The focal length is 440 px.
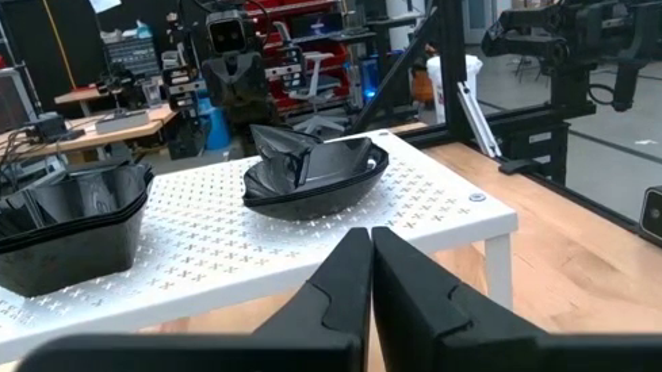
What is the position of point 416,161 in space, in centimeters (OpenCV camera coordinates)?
(6.3, -1.8, 32.2)

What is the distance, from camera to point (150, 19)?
4.223 meters

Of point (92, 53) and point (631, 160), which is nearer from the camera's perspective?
point (631, 160)

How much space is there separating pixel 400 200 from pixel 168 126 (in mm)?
2097

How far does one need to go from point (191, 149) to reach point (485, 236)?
6.766ft

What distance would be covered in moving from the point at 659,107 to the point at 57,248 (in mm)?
4285

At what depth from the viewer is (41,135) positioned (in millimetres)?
1919

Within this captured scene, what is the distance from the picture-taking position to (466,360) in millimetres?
53

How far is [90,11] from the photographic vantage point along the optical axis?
4.012 m

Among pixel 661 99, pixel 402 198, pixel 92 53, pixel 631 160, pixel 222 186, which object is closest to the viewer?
pixel 402 198

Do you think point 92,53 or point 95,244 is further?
point 92,53

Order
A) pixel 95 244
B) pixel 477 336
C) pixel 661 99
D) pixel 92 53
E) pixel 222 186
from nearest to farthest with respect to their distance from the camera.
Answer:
1. pixel 477 336
2. pixel 95 244
3. pixel 222 186
4. pixel 661 99
5. pixel 92 53

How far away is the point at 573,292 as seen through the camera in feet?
1.202

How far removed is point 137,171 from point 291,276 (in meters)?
0.133

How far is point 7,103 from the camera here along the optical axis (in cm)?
267.2

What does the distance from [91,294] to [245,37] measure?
431 mm

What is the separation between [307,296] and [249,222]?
204mm

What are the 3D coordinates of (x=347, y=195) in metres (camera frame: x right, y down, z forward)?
(0.009, 0.005, 0.247)

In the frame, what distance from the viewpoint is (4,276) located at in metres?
0.208

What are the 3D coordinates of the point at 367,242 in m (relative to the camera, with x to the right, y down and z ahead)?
(0.008, 0.012, 0.095)

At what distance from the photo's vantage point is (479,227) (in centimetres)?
23.0

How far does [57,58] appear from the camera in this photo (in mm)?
4055

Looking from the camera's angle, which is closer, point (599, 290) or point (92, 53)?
point (599, 290)
